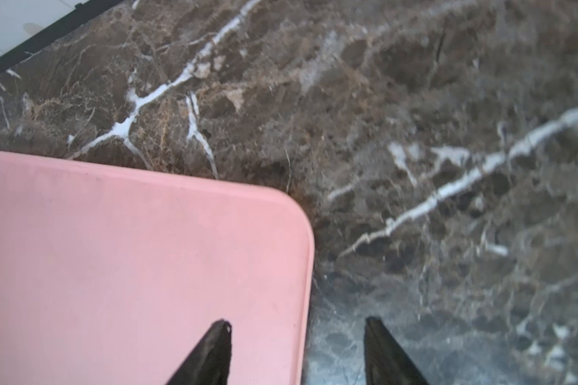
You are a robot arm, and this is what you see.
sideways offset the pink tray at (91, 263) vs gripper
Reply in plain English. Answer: To line the gripper up with the pink tray, it needs to move 17.1 cm to the left.
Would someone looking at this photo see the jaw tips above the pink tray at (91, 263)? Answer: No.
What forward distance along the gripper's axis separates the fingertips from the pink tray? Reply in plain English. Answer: For the fingertips to be even with the pink tray, the arm must advance 10.5 cm.
